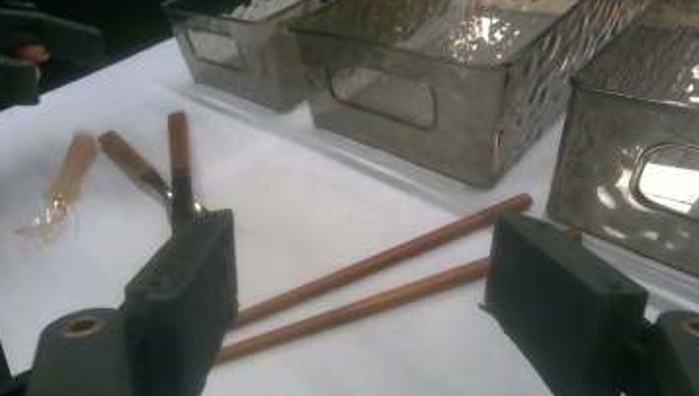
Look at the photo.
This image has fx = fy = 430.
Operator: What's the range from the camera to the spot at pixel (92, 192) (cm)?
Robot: Looks like 30.7 cm.
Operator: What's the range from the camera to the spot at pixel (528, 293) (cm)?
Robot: Looks like 8.0 cm.
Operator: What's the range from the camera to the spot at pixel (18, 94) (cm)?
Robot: Looks like 22.1 cm.
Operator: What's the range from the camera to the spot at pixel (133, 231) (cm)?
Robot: Looks like 26.7 cm.
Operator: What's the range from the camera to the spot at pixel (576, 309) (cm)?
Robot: Looks like 6.8 cm.
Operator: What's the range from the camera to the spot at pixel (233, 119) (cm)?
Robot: Looks like 35.7 cm.
